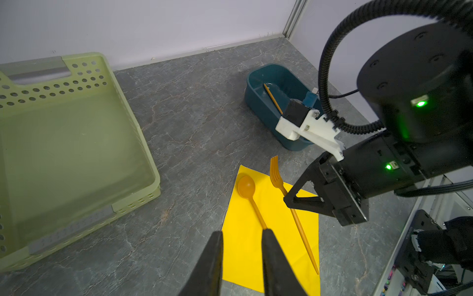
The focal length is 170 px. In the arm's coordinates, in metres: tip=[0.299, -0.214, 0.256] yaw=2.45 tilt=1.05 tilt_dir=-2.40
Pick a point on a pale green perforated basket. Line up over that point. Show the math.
Pale green perforated basket: at (107, 70)
Going straight down, the gripper lands at: (205, 255)
Error right in the image ≈ -0.227 m
Error up in the image ≈ 0.290 m
Image right, in the arm's axes = (cos(yaw), sin(yaw)) = (cos(2.45), sin(2.45)) = (-0.770, 0.638)
Image up, in the arm's axes = (-sin(yaw), cos(yaw)) = (-0.638, -0.770)
Move = error right × image right + error up × image up = -0.227 × (-0.770, 0.638) + 0.290 × (-0.638, -0.770) = (-0.010, -0.368) m
New position = tip + move = (0.299, -0.214) + (-0.010, -0.368) = (0.289, -0.582) m
Length of the move = √((-0.010)² + (-0.368)²) = 0.368 m
Lined up to begin with (within 0.02 m)? 0.368 ≥ 0.02, so no
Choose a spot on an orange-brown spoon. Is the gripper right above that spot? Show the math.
Orange-brown spoon: at (247, 187)
Going straight down, the gripper lands at: (205, 255)
Error right in the image ≈ 0.073 m
Error up in the image ≈ 0.112 m
Image right, in the arm's axes = (cos(yaw), sin(yaw)) = (cos(2.45), sin(2.45)) = (-0.770, 0.638)
Image up, in the arm's axes = (-sin(yaw), cos(yaw)) = (-0.638, -0.770)
Move = error right × image right + error up × image up = 0.073 × (-0.770, 0.638) + 0.112 × (-0.638, -0.770) = (-0.128, -0.040) m
New position = tip + move = (0.299, -0.214) + (-0.128, -0.040) = (0.171, -0.254) m
Length of the move = √((-0.128)² + (-0.040)²) = 0.134 m
Lined up (within 0.02 m)? 0.134 ≥ 0.02, so no
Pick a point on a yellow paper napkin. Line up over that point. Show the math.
Yellow paper napkin: at (243, 256)
Going straight down, the gripper lands at: (205, 255)
Error right in the image ≈ 0.068 m
Error up in the image ≈ -0.001 m
Image right, in the arm's axes = (cos(yaw), sin(yaw)) = (cos(2.45), sin(2.45)) = (-0.770, 0.638)
Image up, in the arm's axes = (-sin(yaw), cos(yaw)) = (-0.638, -0.770)
Move = error right × image right + error up × image up = 0.068 × (-0.770, 0.638) + (-0.001) × (-0.638, -0.770) = (-0.052, 0.044) m
New position = tip + move = (0.299, -0.214) + (-0.052, 0.044) = (0.247, -0.170) m
Length of the move = √((-0.052)² + 0.044²) = 0.068 m
Lined up to begin with (within 0.02 m)? 0.068 ≥ 0.02, so no
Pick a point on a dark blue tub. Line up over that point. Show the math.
Dark blue tub: at (258, 107)
Going straight down, the gripper lands at: (205, 255)
Error right in the image ≈ 0.102 m
Error up in the image ≈ 0.305 m
Image right, in the arm's axes = (cos(yaw), sin(yaw)) = (cos(2.45), sin(2.45)) = (-0.770, 0.638)
Image up, in the arm's axes = (-sin(yaw), cos(yaw)) = (-0.638, -0.770)
Move = error right × image right + error up × image up = 0.102 × (-0.770, 0.638) + 0.305 × (-0.638, -0.770) = (-0.273, -0.170) m
New position = tip + move = (0.299, -0.214) + (-0.273, -0.170) = (0.026, -0.384) m
Length of the move = √((-0.273)² + (-0.170)²) = 0.322 m
Lined up to begin with (within 0.02 m)? 0.322 ≥ 0.02, so no
